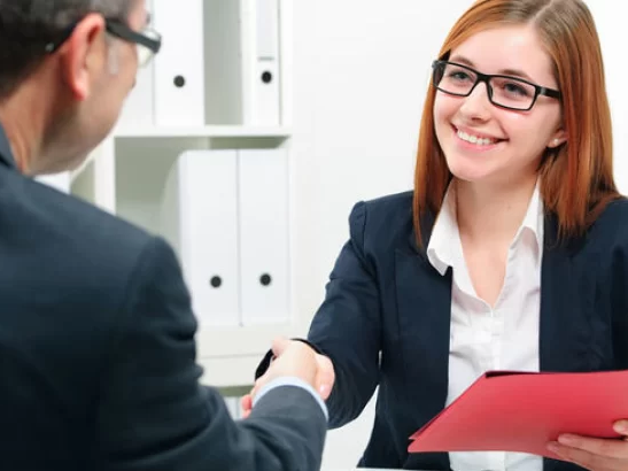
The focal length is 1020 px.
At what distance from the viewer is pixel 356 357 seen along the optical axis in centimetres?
160

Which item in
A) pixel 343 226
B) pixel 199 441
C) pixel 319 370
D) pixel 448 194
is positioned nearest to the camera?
pixel 199 441

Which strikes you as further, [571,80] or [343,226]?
[343,226]

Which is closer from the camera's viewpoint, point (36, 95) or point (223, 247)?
point (36, 95)

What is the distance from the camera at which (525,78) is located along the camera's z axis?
1.57 metres

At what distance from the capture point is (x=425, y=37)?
2.82 metres

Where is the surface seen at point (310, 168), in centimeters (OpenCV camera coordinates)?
(-1, -17, 261)

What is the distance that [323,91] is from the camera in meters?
2.75

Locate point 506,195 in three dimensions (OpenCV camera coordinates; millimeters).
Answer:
(318, -65, 1670)

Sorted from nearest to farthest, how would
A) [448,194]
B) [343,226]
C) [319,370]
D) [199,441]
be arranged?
[199,441] → [319,370] → [448,194] → [343,226]

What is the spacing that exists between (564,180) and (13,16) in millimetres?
1066

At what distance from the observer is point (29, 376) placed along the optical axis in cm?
71

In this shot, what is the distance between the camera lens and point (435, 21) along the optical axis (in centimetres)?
283

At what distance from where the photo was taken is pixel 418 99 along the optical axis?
2817 millimetres

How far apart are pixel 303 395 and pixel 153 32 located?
0.39m

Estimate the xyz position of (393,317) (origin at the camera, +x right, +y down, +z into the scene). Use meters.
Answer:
(0.13, 0.13, 1.66)

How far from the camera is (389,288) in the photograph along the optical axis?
1.67 meters

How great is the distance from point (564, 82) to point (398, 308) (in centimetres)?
44

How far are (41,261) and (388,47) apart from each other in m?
2.18

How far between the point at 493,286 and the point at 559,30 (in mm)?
415

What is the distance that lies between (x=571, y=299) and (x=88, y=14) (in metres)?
0.99

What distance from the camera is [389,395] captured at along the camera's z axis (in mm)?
1676
